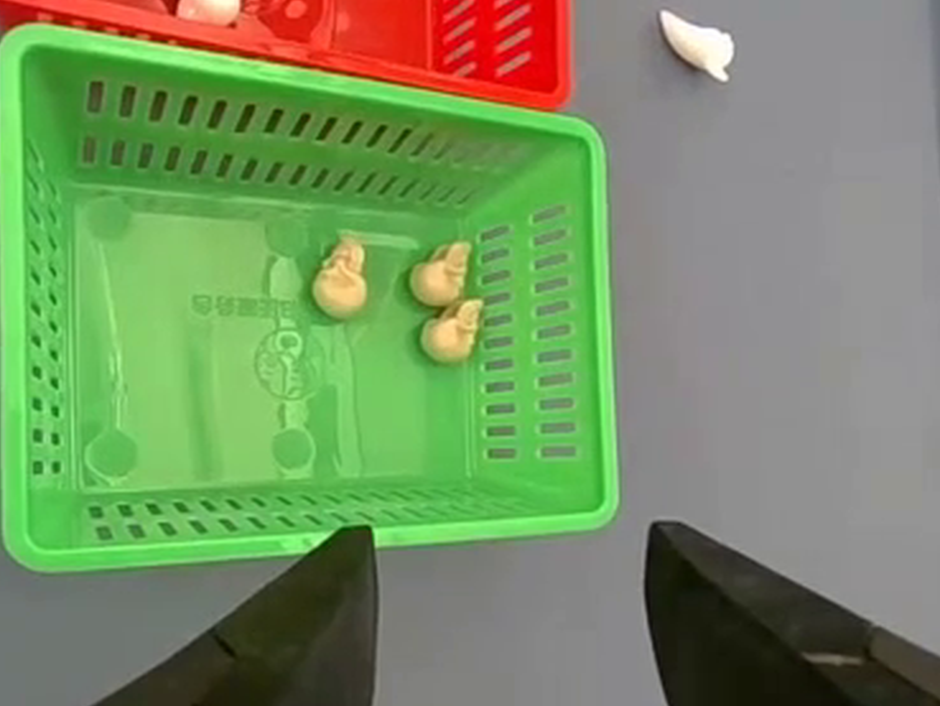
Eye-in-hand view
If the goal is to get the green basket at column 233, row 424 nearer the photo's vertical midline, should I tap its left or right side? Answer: Left.
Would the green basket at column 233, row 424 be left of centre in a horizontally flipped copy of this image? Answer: No.
